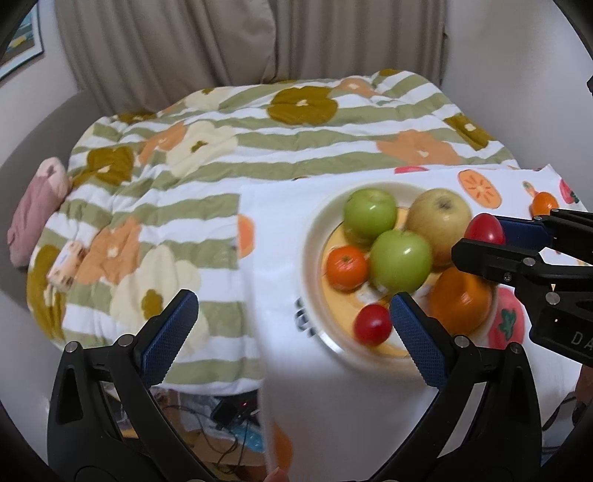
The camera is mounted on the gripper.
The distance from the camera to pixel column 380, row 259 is 16.1 centimetres.
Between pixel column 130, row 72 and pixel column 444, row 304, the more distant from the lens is pixel column 130, row 72.
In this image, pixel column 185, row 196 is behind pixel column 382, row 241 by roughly 40.3 centimetres.
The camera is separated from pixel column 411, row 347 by 7.8 centimetres.
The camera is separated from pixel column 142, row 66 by 78.3 centimetres.
